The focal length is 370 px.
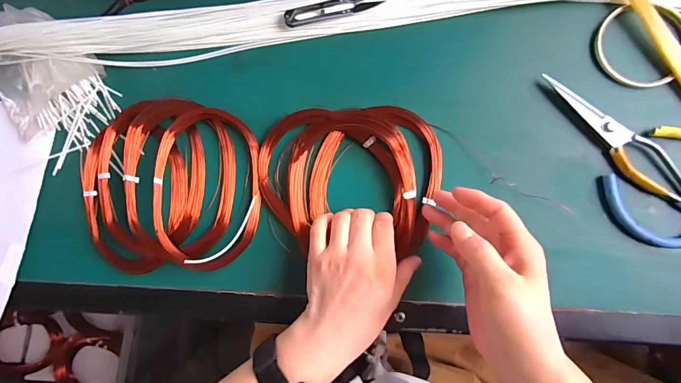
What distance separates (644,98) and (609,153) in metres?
0.071

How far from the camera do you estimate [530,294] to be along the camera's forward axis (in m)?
0.252

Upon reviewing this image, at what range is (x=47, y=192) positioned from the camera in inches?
15.46

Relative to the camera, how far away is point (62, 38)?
387 millimetres

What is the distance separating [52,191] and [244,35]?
10.97 inches

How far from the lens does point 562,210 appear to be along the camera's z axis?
37.2 centimetres

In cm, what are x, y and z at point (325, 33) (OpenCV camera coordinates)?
(-1.7, -16.5, 38.3)

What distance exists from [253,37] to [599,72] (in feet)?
1.149

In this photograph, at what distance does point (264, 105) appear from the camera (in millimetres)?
393

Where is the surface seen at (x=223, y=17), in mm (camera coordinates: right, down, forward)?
(-130, -190, 393)

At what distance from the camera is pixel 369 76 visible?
1.287 feet

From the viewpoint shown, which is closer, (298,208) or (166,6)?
(298,208)

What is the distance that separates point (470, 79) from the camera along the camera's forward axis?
1.237 feet

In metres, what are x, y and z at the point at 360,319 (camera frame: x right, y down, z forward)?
(0.015, 0.104, 0.302)

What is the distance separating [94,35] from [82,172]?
0.154 metres

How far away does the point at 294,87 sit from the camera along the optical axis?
15.51 inches

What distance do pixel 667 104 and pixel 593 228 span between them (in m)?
0.138

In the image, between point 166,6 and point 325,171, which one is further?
point 166,6

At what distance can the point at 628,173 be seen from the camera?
1.183 ft

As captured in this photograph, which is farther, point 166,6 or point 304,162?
point 166,6

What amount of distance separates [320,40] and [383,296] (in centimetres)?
26.3
